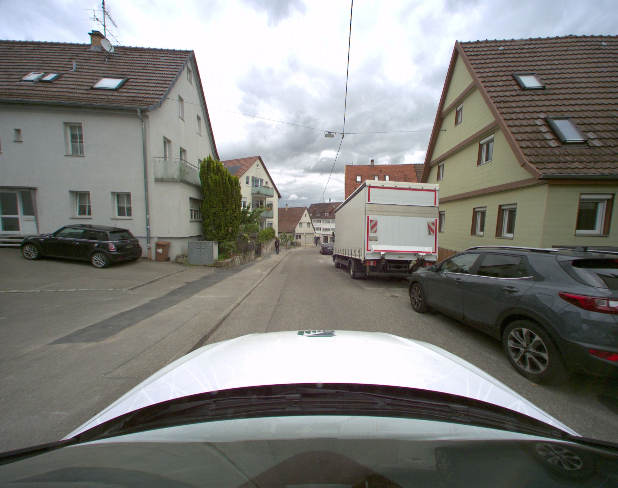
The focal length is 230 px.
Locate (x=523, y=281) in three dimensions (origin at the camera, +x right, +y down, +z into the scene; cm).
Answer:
(261, 47, 288)

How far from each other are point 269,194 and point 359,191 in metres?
22.8

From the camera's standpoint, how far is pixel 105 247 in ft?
28.1

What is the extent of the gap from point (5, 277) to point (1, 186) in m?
6.03

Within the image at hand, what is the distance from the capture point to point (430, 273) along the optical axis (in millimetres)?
4834

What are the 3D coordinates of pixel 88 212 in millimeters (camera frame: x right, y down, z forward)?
(-11475, -1519, 11799)

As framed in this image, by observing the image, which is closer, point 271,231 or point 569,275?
point 569,275

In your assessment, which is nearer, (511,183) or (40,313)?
(40,313)

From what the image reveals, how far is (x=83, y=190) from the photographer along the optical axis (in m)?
10.2

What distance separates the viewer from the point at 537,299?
2573 millimetres

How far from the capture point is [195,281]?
8120 millimetres

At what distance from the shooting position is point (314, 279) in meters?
9.66

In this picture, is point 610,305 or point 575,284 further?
point 575,284

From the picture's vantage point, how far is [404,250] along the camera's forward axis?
768cm

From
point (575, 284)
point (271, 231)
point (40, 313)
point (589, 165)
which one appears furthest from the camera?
point (271, 231)

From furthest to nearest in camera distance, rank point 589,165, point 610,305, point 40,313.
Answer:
point 589,165 > point 40,313 > point 610,305

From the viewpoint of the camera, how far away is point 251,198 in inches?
1141

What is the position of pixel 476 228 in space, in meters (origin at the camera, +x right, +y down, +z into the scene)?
(7.02, -0.60, 9.93)

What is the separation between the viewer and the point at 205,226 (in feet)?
41.8

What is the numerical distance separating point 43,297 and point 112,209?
6.08 m

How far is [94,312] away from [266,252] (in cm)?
2071

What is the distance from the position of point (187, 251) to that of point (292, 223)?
46.8 meters

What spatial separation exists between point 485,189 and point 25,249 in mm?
17343
